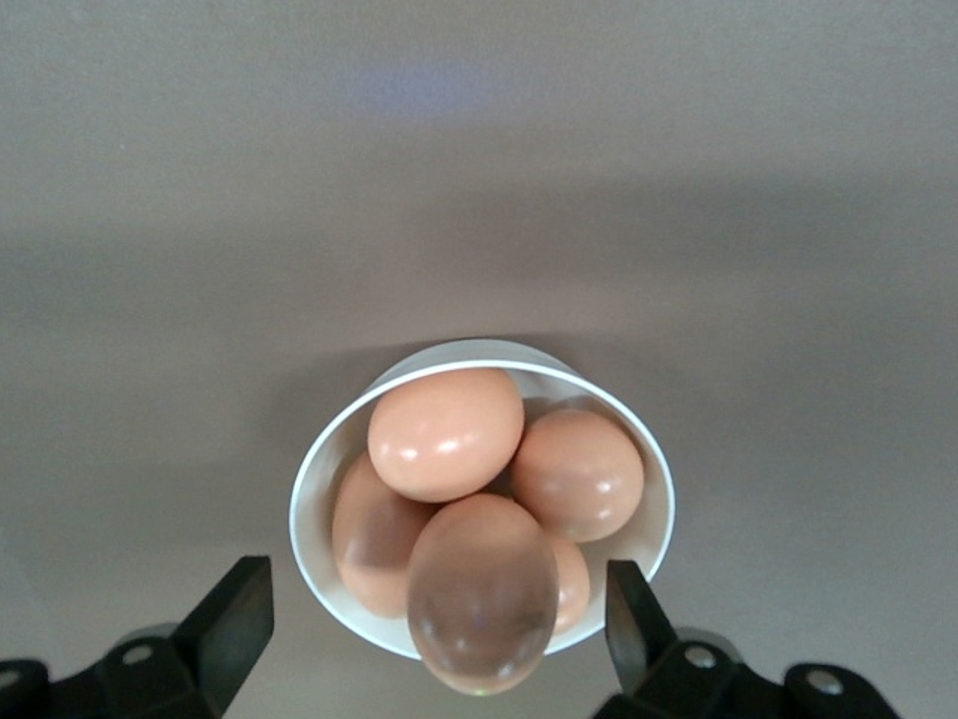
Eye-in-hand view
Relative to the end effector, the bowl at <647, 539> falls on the right.
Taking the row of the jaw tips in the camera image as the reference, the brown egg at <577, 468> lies above it.
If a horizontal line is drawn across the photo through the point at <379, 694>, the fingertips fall above it.
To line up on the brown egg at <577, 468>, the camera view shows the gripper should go up.
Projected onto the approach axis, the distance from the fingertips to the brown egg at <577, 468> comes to 0.5 in.
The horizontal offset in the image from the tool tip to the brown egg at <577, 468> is 1.5 in to the right.
